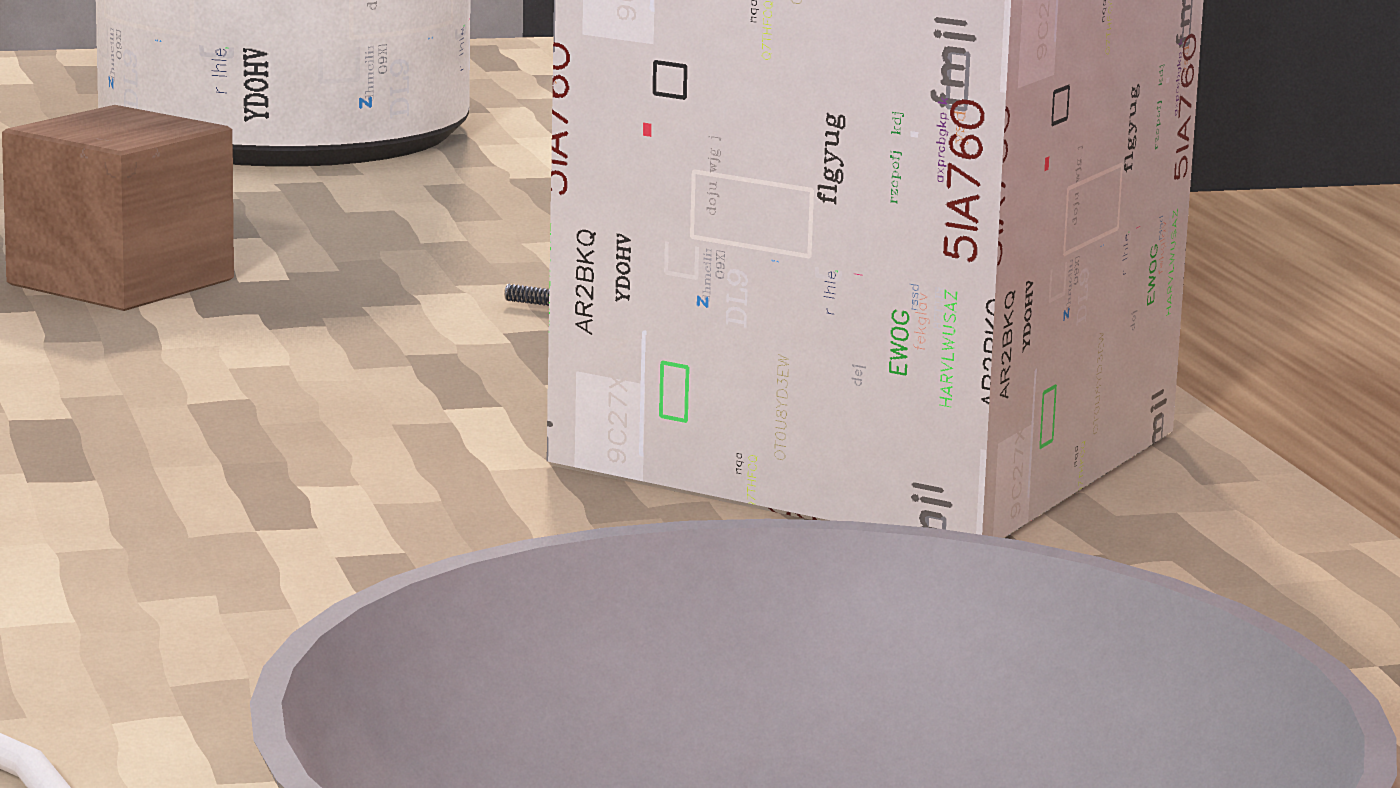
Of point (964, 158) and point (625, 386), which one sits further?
point (625, 386)

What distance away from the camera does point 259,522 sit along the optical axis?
46.0 centimetres

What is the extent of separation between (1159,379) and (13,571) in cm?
16.8

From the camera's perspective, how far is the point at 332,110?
25.86 inches

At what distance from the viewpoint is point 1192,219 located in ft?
2.11

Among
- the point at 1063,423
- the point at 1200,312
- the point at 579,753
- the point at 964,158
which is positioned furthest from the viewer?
the point at 1200,312

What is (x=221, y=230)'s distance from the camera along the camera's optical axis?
0.57 metres

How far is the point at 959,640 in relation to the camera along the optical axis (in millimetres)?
376

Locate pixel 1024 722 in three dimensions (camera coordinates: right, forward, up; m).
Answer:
(0.035, 0.369, -0.035)

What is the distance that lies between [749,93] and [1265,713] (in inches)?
5.44

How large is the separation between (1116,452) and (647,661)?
13.5cm

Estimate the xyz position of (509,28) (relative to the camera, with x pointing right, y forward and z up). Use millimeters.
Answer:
(-190, 3426, 365)

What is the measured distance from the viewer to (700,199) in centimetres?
46.3

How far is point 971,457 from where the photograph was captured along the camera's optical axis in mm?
451

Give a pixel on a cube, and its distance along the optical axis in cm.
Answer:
[118, 206], 55.4 cm

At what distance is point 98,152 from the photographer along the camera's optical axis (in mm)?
554

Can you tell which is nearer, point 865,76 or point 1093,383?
point 865,76

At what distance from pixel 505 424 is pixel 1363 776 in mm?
211
